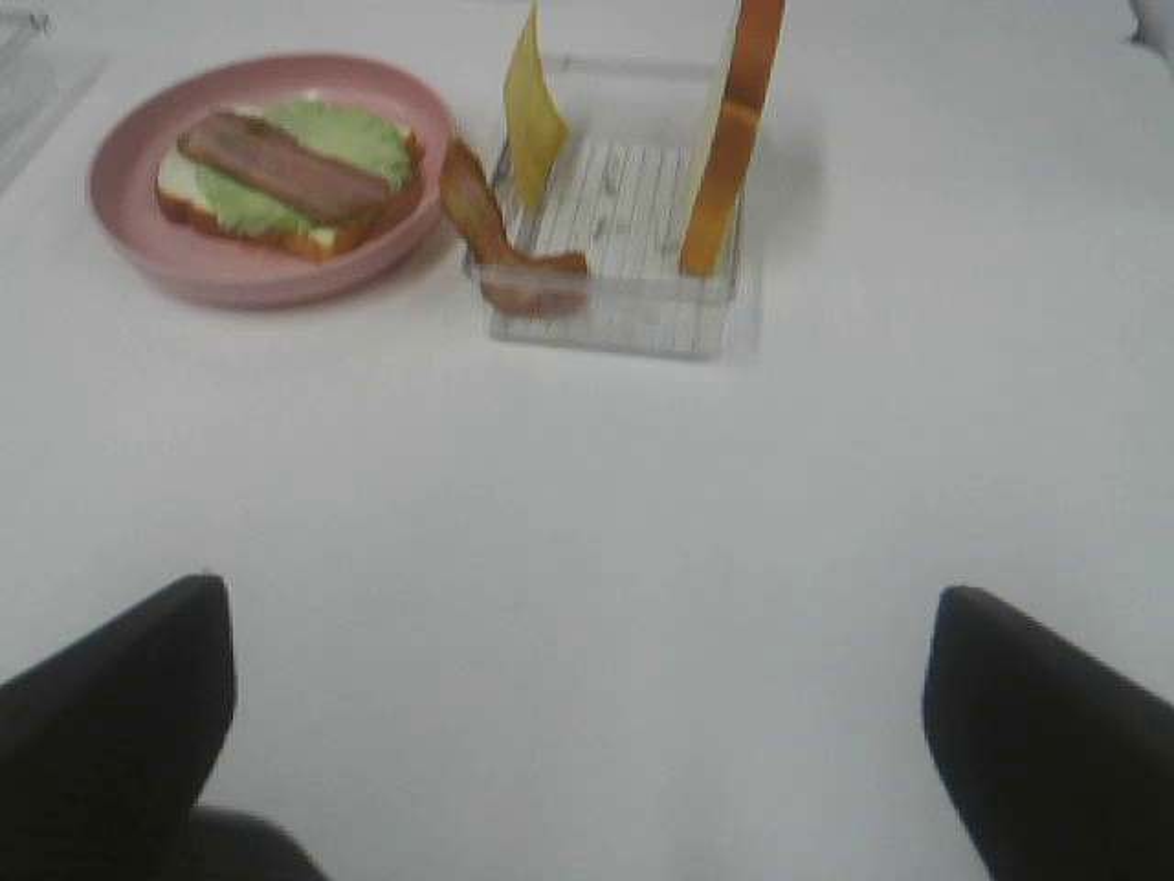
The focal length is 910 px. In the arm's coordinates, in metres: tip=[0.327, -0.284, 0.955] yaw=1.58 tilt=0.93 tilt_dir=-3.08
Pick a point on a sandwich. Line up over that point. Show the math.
Sandwich: at (303, 175)
Spot straight below the gripper: (621, 865)
Error right in the picture ≈ -0.165 m
Error up in the picture ≈ 0.345 m
Picture right, in the arm's axes = (cos(yaw), sin(yaw)) = (cos(1.58), sin(1.58)) = (-0.009, 1.000)
Picture up, in the arm's axes = (-sin(yaw), cos(yaw)) = (-1.000, -0.009)
Move = error right * picture right + error up * picture up = -0.165 * (-0.009, 1.000) + 0.345 * (-1.000, -0.009) = (-0.344, -0.168) m
New position = tip + move = (0.327, -0.284) + (-0.344, -0.168) = (-0.017, -0.452) m
Length of the move = sqrt((-0.344)^2 + (-0.168)^2) = 0.383 m
Lined up before moving (within 0.02 m)? 0.383 >= 0.02, so no
